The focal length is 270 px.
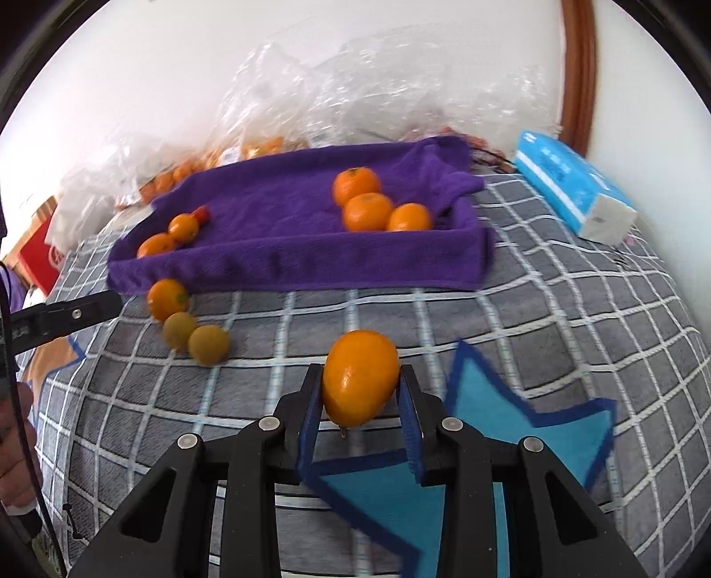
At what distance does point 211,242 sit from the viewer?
231 mm

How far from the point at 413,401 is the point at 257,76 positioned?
1.567ft

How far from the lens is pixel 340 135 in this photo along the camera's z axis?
33.2cm

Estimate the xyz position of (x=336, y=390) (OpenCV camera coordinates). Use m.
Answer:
(-0.009, 0.034, 0.102)

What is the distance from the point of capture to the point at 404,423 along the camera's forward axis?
93 mm

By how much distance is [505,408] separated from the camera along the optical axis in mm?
115

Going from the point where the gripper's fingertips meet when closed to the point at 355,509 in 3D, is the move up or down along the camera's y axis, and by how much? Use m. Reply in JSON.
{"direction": "down", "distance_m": 0.046}

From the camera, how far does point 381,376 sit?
105 mm

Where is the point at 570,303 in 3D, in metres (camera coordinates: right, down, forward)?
(0.143, 0.000, 0.147)

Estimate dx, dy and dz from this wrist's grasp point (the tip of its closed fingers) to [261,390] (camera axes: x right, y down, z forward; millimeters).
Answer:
(-54, 10, 5)

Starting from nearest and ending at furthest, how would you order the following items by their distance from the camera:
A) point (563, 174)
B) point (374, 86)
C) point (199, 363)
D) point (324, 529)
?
point (324, 529)
point (199, 363)
point (563, 174)
point (374, 86)

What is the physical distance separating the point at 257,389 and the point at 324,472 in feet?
0.19

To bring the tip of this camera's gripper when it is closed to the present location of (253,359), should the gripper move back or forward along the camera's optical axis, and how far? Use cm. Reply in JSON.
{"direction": "forward", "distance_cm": 2.0}

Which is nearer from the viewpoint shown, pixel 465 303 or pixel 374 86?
pixel 465 303

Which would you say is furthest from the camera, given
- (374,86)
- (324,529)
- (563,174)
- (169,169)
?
(169,169)

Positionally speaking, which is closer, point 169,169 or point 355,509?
point 355,509

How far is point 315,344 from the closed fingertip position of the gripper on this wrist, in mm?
38

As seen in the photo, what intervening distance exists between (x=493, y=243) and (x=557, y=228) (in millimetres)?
87

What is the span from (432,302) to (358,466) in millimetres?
105

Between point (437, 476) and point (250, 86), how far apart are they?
0.51m

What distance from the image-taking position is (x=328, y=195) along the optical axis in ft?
0.87

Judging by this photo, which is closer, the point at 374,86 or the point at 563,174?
the point at 563,174

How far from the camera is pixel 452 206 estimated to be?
0.20 metres

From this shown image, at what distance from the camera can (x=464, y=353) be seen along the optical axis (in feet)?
0.46

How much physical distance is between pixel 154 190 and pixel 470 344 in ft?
1.78

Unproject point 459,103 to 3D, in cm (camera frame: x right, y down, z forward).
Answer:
(16.1, -32.3, 33.8)

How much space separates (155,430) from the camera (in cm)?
11.2
